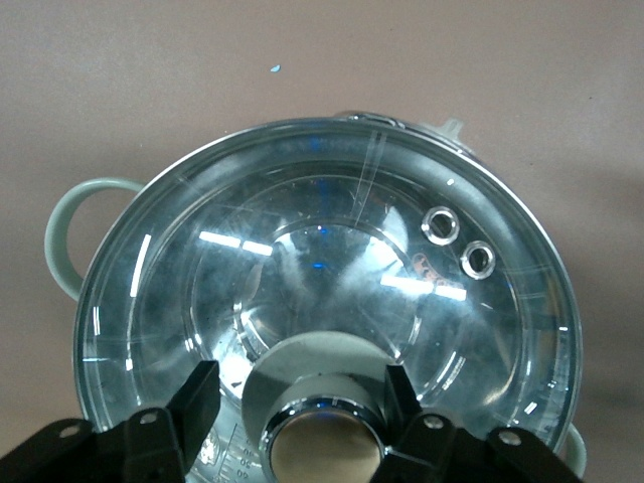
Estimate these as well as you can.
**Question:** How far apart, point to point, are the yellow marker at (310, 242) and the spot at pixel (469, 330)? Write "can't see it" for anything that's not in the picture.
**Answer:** can't see it

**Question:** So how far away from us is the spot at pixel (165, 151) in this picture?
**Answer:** 30.0 centimetres

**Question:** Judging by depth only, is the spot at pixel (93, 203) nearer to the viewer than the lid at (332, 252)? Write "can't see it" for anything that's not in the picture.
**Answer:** no

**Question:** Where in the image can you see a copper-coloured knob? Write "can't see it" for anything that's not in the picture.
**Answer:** (322, 449)

